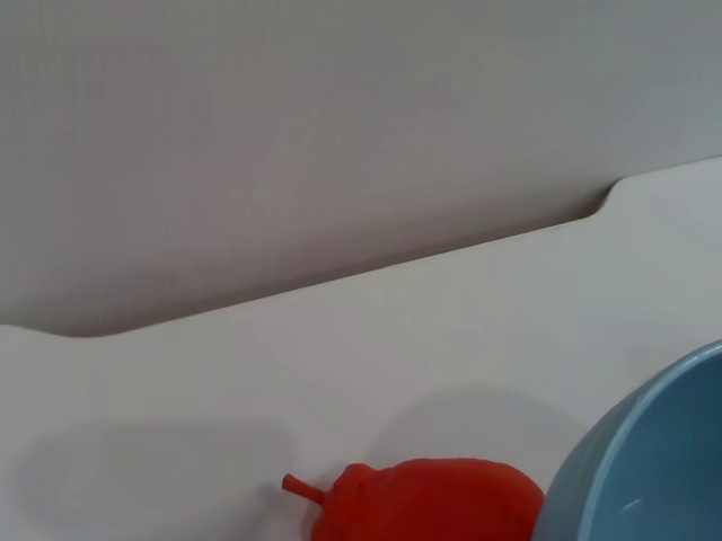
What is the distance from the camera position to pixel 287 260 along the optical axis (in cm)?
36.5

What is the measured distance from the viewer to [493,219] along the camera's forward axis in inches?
16.94

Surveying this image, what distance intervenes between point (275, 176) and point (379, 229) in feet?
0.287

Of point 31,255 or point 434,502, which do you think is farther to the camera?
point 31,255

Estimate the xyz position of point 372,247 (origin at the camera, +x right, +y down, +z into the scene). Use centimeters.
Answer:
(1.1, -1.5, 39.2)

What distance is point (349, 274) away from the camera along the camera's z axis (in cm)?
40.0

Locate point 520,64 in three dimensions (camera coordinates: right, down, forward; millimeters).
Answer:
(80, -100, 330)

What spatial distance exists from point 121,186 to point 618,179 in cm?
33.3

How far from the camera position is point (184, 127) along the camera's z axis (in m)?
0.269

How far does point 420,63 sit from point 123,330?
0.634ft

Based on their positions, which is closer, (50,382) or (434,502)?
(434,502)

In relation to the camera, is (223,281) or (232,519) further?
(223,281)

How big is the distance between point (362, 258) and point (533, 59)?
140mm

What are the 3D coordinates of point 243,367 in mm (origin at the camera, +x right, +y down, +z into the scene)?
(-50, 43, 314)

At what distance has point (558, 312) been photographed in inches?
14.91

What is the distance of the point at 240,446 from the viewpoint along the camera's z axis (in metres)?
0.289

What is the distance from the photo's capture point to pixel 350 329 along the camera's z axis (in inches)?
13.40

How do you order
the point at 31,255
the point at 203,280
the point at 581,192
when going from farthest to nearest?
the point at 581,192
the point at 203,280
the point at 31,255

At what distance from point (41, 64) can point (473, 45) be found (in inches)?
6.96

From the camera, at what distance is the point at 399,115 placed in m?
0.319

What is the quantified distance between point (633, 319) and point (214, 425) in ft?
0.784

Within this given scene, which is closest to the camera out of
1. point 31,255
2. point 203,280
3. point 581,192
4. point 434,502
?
point 434,502

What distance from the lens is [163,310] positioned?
0.348 m
